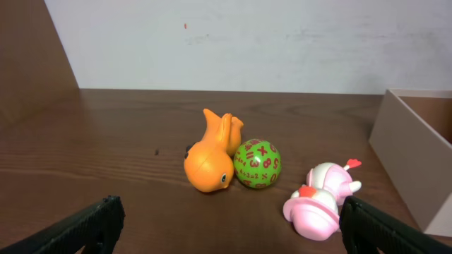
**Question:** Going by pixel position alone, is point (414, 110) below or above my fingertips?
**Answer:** In the image, point (414, 110) is above the fingertips.

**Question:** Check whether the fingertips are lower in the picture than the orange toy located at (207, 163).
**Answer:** Yes.

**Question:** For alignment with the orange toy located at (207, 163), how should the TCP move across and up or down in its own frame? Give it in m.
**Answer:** The alignment correction needed for the orange toy located at (207, 163) in the gripper's own frame is 0.025 meters left and 0.099 meters down.

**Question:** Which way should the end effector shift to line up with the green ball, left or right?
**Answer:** From the hand's current position, the green ball is to the right.

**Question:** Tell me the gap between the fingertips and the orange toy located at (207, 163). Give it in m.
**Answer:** The orange toy located at (207, 163) sits 0.202 meters from the gripper's fingertips.

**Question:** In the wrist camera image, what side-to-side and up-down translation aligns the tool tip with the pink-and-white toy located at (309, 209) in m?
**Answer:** Lining the jaws up with the pink-and-white toy located at (309, 209) requires a translation of 0.088 meters right and 0.114 meters down.

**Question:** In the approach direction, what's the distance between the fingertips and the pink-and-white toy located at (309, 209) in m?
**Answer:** In the pointing direction, the distance still to close between the jaws and the pink-and-white toy located at (309, 209) is 0.111 meters.

